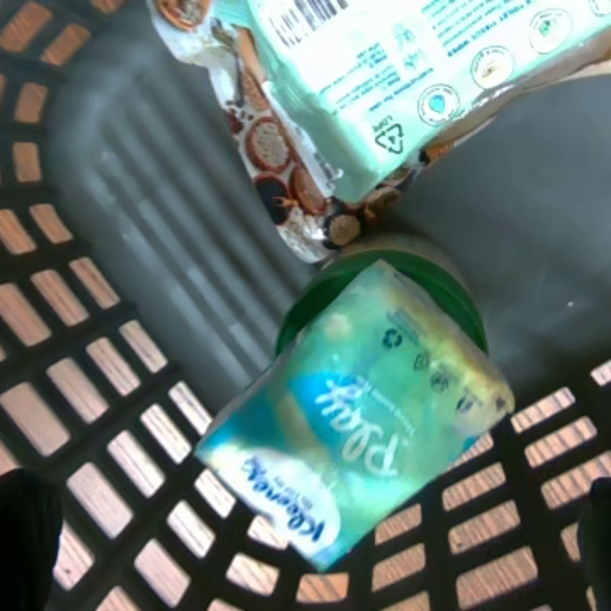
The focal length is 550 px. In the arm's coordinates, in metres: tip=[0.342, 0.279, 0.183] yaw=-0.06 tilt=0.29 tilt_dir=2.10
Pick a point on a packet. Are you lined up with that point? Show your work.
Packet: pixel (374, 401)
Going straight down, the gripper lands at: (340, 399)
Gap right in the image ≈ 0.008 m
Gap up in the image ≈ 0.000 m
Image right, in the arm's axes = (cos(yaw), sin(yaw)) = (cos(-0.06), sin(-0.06)) = (0.998, -0.060)
Image up, in the arm's axes = (-sin(yaw), cos(yaw)) = (0.060, 0.998)
Move = gap right · image right + gap up · image up = 0.008 · (0.998, -0.060) + 0.000 · (0.060, 0.998) = (0.008, 0.000) m
Goal = tip + move = (0.342, 0.279) + (0.008, 0.000) = (0.350, 0.279) m
Length of the move = √(0.008² + 0.000²) = 0.008 m
Lined up (within 0.02 m)? 0.008 < 0.02, so yes
